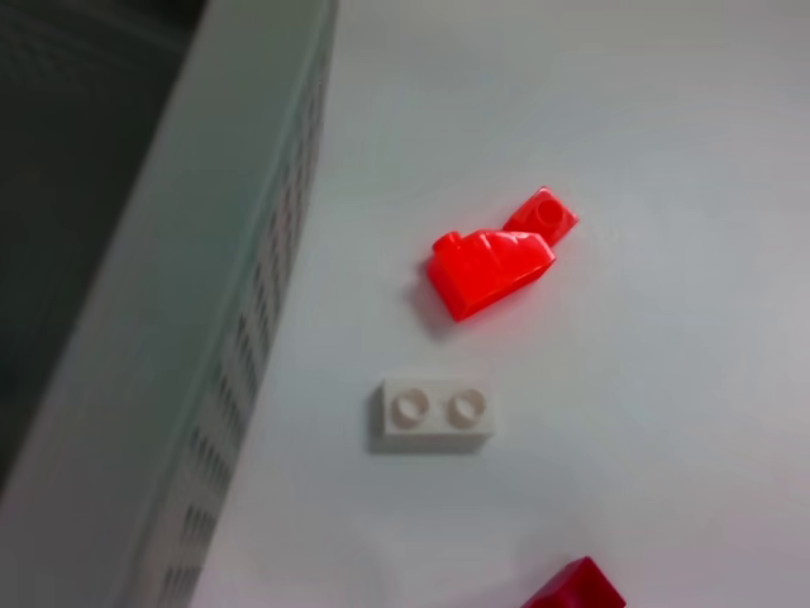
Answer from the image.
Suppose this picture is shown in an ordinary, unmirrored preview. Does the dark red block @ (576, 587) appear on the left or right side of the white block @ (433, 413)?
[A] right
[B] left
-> [A]
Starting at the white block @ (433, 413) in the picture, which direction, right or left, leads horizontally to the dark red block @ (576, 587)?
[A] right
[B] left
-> [A]
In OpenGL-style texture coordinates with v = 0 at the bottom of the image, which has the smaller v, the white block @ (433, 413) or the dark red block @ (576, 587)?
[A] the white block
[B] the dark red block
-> [B]
